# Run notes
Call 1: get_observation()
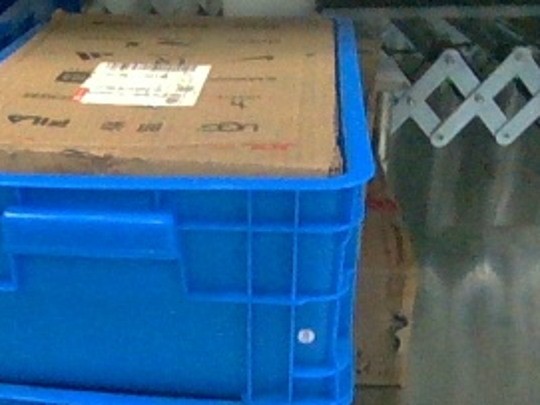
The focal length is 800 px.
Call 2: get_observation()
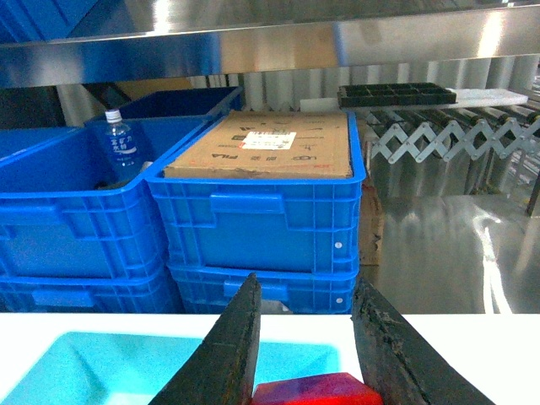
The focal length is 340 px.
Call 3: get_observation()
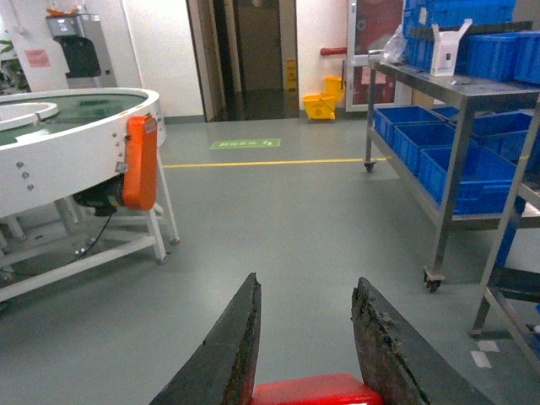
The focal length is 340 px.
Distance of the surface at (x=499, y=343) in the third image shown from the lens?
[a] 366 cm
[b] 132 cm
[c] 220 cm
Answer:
[b] 132 cm
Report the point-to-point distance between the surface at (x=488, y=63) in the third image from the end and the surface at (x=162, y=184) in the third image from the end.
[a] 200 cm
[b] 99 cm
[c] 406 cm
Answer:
[b] 99 cm
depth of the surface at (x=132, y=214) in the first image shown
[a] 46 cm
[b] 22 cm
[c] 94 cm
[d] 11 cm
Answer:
[a] 46 cm
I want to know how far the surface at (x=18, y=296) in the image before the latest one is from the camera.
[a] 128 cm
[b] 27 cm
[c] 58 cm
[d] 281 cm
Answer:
[c] 58 cm
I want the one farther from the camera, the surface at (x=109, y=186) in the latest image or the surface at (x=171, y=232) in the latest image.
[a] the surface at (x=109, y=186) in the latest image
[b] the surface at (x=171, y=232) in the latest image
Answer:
[b] the surface at (x=171, y=232) in the latest image
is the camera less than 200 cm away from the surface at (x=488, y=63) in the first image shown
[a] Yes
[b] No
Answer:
[a] Yes
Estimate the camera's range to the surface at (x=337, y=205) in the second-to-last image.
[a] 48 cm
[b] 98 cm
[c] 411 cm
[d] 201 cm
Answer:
[a] 48 cm
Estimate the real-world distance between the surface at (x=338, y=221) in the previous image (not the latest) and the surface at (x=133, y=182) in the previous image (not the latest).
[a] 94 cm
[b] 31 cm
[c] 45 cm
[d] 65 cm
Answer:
[b] 31 cm
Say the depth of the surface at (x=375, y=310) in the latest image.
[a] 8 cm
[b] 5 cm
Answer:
[a] 8 cm
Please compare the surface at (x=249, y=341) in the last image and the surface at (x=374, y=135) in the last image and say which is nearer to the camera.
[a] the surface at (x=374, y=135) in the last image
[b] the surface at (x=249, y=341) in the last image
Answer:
[b] the surface at (x=249, y=341) in the last image
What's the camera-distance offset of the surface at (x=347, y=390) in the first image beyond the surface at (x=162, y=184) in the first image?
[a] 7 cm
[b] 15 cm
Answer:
[a] 7 cm
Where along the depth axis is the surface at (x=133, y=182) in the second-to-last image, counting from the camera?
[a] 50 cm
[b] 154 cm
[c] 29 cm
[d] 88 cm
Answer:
[a] 50 cm
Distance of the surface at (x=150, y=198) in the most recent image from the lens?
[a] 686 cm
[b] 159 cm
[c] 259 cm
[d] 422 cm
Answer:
[b] 159 cm
